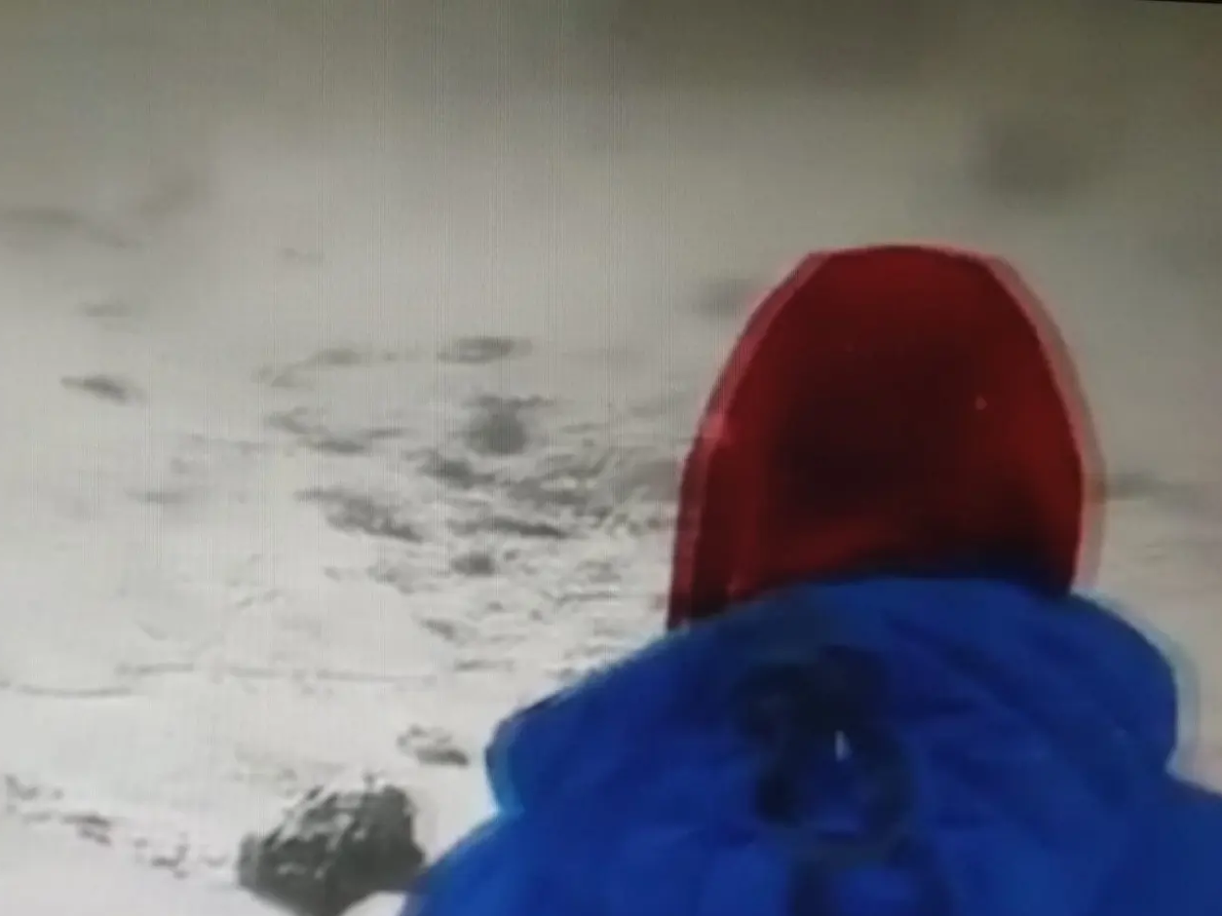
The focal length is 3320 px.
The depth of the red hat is 1.73 m.
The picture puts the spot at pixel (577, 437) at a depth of 1.90 m.
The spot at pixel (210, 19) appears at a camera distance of 1.92 m.
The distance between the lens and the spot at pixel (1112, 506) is 1.90 m.
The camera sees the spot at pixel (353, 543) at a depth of 1.89 m.
